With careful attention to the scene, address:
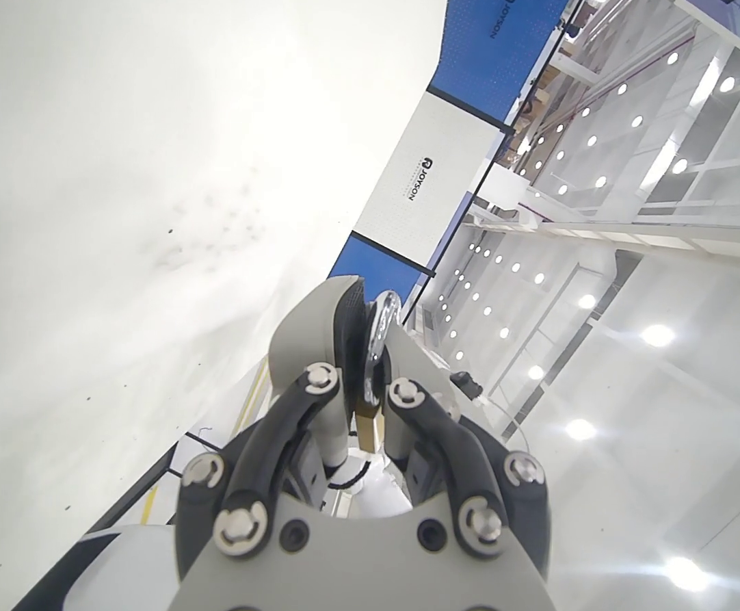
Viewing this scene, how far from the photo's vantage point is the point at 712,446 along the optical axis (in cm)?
556.4

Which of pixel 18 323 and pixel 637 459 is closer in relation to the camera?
pixel 18 323

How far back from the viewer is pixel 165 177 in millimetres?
135

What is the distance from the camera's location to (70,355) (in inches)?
5.46

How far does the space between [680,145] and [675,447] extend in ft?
23.549

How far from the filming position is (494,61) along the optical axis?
2.674 m

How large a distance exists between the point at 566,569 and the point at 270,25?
1050.3 cm

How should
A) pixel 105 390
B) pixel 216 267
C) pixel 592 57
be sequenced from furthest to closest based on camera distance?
pixel 592 57 → pixel 216 267 → pixel 105 390

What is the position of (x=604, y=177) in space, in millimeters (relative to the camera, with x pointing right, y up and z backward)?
(6704, 3654, -9060)

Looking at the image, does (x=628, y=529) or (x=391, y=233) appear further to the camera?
(x=628, y=529)

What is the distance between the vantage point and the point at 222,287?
0.247m

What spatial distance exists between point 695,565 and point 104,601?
29.522 ft

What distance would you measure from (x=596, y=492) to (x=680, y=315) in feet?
14.653

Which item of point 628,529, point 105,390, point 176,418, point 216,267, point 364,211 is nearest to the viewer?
point 105,390

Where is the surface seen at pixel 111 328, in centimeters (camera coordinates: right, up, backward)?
(-12.5, -1.1, -15.4)

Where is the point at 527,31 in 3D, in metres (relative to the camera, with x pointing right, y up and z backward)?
(1.283, 2.236, -2.551)

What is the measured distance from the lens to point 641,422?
6.930m

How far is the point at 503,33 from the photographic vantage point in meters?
2.594

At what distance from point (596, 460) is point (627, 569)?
88.14 inches

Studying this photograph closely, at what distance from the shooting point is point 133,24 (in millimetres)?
90

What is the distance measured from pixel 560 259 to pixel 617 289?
197.2cm

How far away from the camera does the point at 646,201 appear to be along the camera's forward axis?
7981mm

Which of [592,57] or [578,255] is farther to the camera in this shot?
[592,57]
